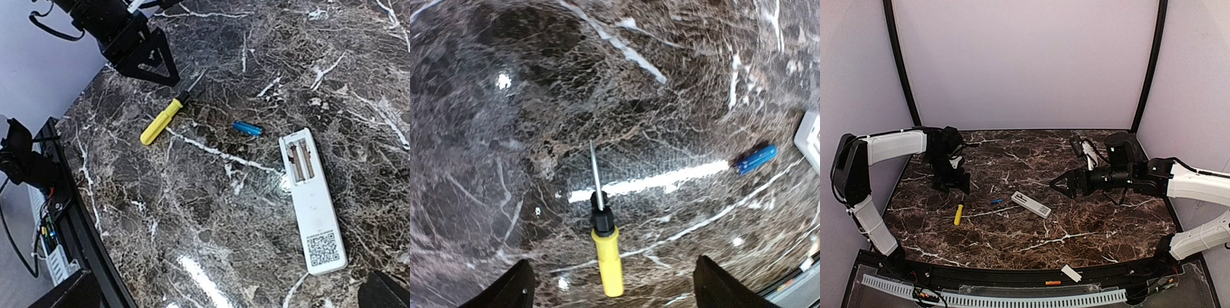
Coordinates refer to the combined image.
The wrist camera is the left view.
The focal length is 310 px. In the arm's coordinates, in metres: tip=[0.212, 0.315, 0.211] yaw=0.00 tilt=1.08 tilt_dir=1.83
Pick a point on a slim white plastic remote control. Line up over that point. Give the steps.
Slim white plastic remote control: pixel (313, 202)
Where the gripper would land: (328, 299)
Error right in the picture ≈ -0.002 m
Error up in the picture ≈ 0.091 m
Picture right, in the arm's axes = (cos(yaw), sin(yaw)) = (cos(0.00), sin(0.00)) = (1.000, 0.000)
Picture up, in the arm's axes = (-sin(yaw), cos(yaw)) = (0.000, 1.000)
Move = error right · picture right + error up · picture up = -0.002 · (1.000, 0.000) + 0.091 · (0.000, 1.000) = (-0.002, 0.091) m
Goal = tip + move = (0.212, 0.315) + (-0.002, 0.091) = (0.210, 0.406) m
Length of the move = √((-0.002)² + 0.091²) = 0.091 m
Lined up to begin with (within 0.02 m)? 0.091 ≥ 0.02, so no
